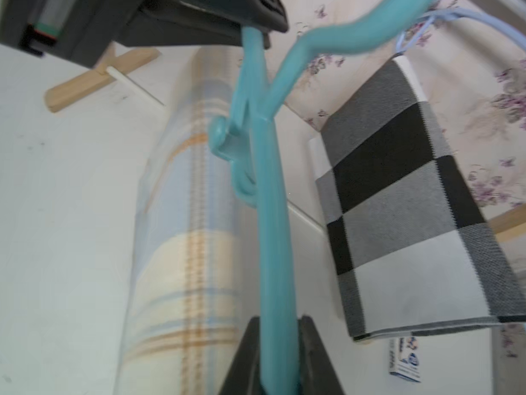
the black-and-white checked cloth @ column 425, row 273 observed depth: 308 mm
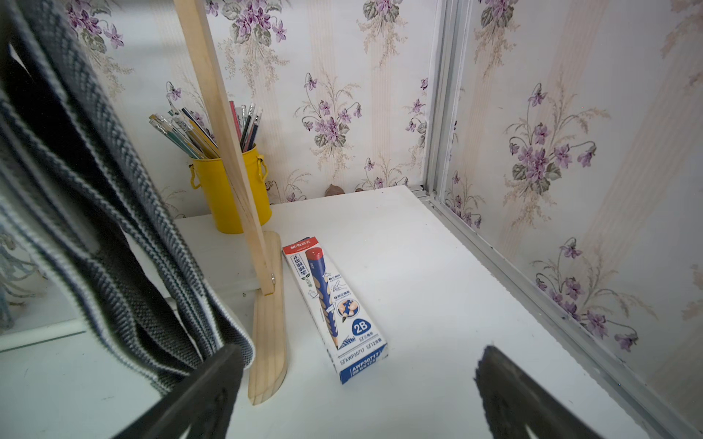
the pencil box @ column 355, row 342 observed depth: 222 mm
